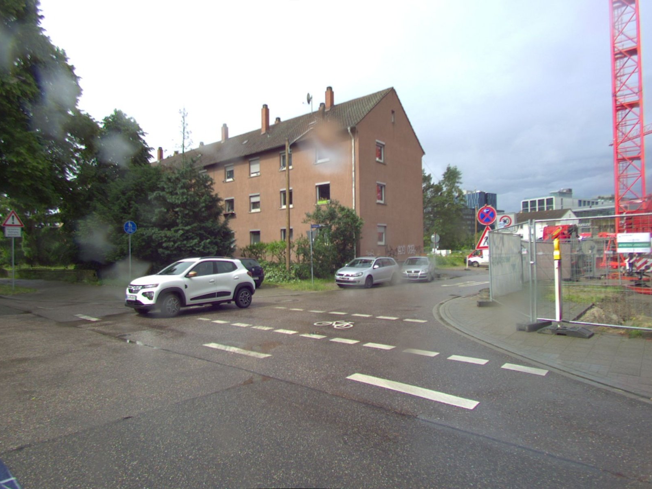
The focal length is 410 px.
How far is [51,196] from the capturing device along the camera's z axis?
939 inches

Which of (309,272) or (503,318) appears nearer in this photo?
(503,318)

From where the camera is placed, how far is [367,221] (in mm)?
26212

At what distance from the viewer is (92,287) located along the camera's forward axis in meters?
18.1

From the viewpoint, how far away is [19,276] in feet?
89.5

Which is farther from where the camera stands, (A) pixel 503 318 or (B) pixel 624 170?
(B) pixel 624 170

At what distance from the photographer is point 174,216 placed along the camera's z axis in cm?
2187

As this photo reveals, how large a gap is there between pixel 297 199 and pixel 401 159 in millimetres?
8250

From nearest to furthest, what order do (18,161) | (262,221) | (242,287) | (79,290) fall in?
(242,287)
(79,290)
(18,161)
(262,221)

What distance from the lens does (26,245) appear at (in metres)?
42.1

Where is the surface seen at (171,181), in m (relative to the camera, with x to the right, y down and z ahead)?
(-8.62, -3.44, 22.15)

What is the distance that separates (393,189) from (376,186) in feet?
7.73

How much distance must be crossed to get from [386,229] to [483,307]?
17.5 m

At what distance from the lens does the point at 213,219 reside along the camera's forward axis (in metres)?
23.4

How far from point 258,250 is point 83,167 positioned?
44.3ft

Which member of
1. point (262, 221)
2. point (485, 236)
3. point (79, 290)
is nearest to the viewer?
point (485, 236)

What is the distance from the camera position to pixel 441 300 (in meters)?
12.9

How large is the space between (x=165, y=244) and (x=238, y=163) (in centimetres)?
1399

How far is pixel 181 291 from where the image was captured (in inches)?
408

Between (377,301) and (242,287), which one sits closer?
(242,287)

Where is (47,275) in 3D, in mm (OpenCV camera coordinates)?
(-17255, 1873, 24012)

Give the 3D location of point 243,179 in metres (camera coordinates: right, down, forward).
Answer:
(-6.67, -5.05, 32.30)

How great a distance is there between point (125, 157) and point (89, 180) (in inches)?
147
